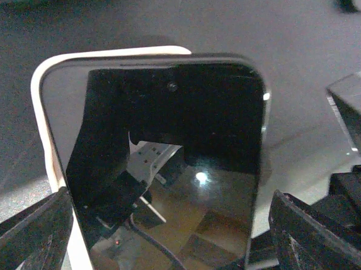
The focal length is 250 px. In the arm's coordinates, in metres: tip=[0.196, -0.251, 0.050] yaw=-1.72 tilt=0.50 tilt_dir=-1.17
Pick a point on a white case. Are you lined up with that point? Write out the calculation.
White case: at (45, 131)
Where the gripper would land: (139, 169)
Error right in the image ≈ -0.043 m
Error up in the image ≈ 0.025 m
Image right, in the arm's axes = (cos(yaw), sin(yaw)) = (cos(-1.72), sin(-1.72)) = (-0.149, -0.989)
Image up, in the arm's axes = (-sin(yaw), cos(yaw)) = (0.989, -0.149)
Move = error right · image right + error up · image up = -0.043 · (-0.149, -0.989) + 0.025 · (0.989, -0.149) = (0.031, 0.039) m
Goal = tip + move = (0.196, -0.251) + (0.031, 0.039) = (0.227, -0.212) m
Distance to move = √(0.031² + 0.039²) = 0.050 m
Lined up (within 0.02 m)? 0.050 ≥ 0.02, so no
